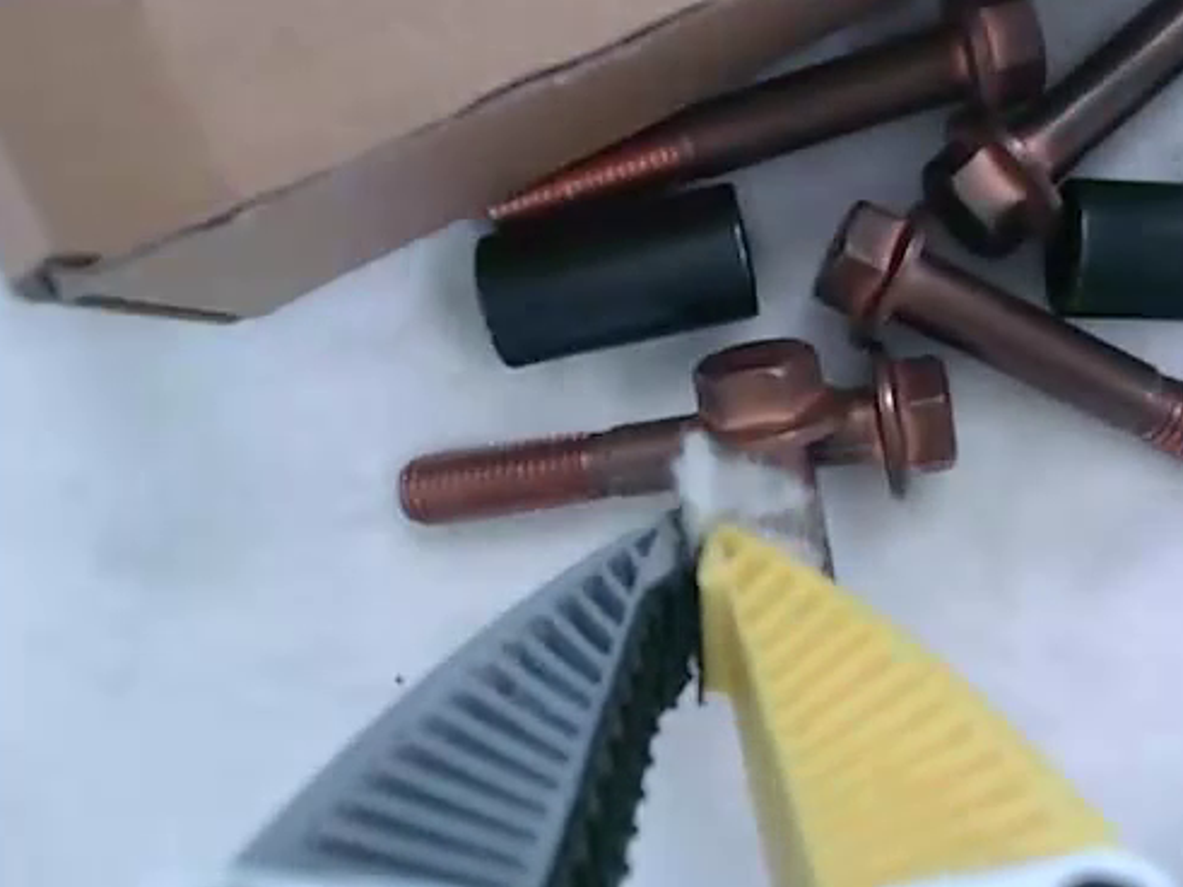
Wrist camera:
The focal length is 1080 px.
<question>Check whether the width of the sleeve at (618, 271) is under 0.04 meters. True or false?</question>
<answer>true</answer>
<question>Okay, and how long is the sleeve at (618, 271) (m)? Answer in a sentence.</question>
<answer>In real life, the sleeve at (618, 271) is about 0.037 meters long.</answer>
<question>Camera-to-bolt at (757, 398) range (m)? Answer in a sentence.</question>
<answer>From where the picture was taken, the bolt at (757, 398) is about 0.143 meters away.</answer>
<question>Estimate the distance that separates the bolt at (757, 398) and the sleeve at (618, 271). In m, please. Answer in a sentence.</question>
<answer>The real-world distance between the bolt at (757, 398) and the sleeve at (618, 271) is approximately 0.026 meters.</answer>
